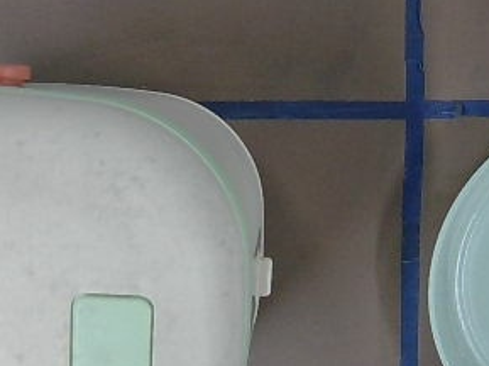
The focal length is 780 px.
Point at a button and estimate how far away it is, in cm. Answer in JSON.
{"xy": [110, 326], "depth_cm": 25.3}
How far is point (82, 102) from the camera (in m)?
0.264
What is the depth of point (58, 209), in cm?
24.8
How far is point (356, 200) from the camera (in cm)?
43.5
